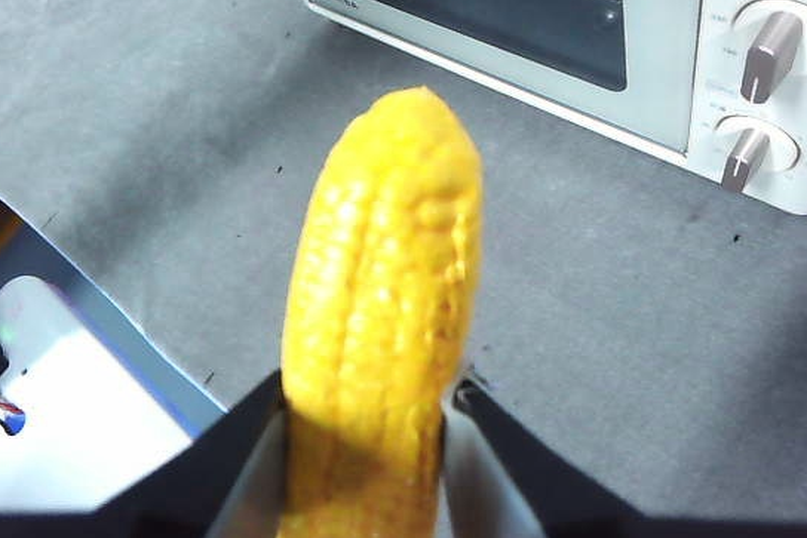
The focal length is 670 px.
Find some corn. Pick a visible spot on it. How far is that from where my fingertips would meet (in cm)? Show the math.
Where the fingertips would meet: at (367, 387), depth ≈ 13.4 cm
Corn: at (383, 282), depth ≈ 10.8 cm
Forward = object depth - fingertip depth = 10.8 - 13.4 = -2.6 cm
Right of the fingertips ≈ 0.3 cm
Down from the fingertips ≈ -2.2 cm
Distance = √(forward² + right² + down²) = √((-2.6)² + 0.3² + (-2.2)²) = 3.4 cm
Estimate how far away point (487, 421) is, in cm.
10.6
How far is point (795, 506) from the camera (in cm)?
31.7
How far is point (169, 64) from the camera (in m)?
0.58
